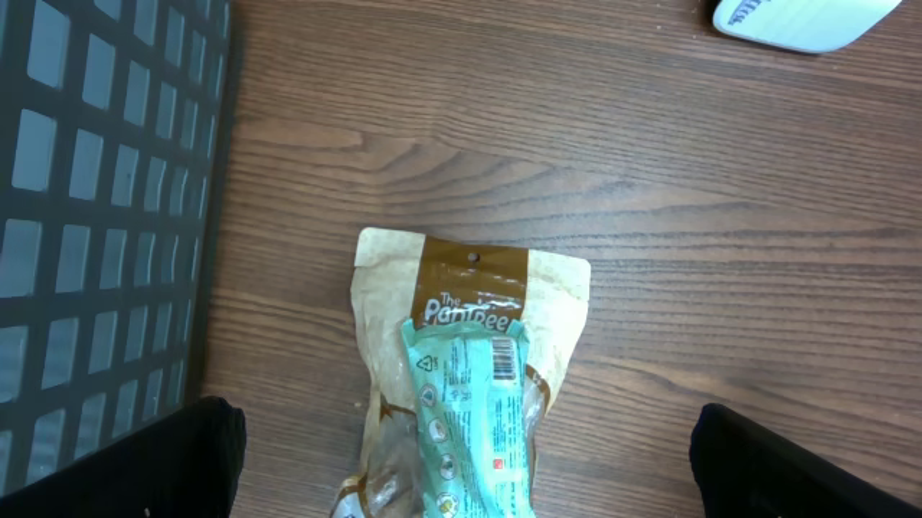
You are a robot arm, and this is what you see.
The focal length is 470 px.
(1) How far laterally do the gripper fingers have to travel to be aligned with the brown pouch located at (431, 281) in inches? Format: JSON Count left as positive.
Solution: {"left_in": 0.7}
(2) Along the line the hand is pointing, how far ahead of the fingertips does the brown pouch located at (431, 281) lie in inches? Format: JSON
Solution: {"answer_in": 7.3}
